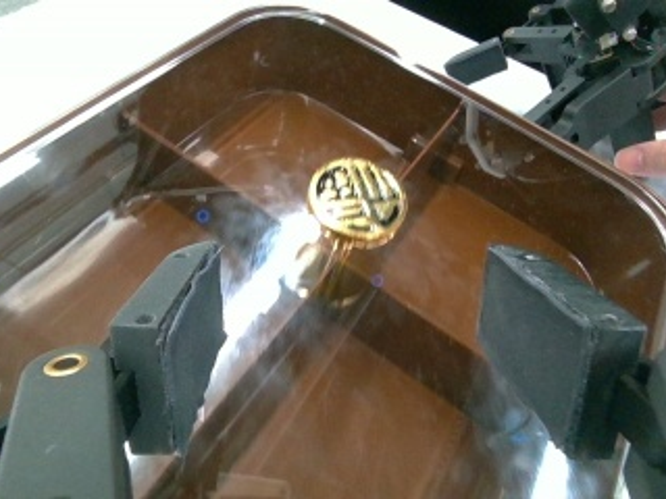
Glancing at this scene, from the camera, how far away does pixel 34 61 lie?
0.939 feet

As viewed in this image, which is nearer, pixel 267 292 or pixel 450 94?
pixel 267 292

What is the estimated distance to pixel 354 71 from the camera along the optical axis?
0.267m

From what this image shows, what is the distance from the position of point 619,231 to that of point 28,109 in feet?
1.107

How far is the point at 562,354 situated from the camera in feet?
0.249

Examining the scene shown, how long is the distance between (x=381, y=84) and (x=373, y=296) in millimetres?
137

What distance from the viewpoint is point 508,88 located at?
0.353 metres

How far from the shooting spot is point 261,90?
0.961 ft

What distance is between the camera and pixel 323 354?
0.207 meters

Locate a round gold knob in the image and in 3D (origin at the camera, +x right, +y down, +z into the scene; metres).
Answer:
[354,200], at (0.007, -0.016, 0.150)

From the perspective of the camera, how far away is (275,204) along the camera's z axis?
0.247 meters

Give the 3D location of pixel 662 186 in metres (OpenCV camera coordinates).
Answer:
(0.228, -0.044, 0.320)

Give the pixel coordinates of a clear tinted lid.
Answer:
(130,146)

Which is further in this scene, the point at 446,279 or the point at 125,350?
the point at 446,279

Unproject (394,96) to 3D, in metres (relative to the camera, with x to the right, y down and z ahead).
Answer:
(0.035, -0.088, 0.263)

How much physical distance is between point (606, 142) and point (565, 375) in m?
0.261

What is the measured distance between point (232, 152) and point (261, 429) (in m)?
0.156

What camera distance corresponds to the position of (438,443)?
0.197 meters

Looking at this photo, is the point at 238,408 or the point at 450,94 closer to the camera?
the point at 238,408
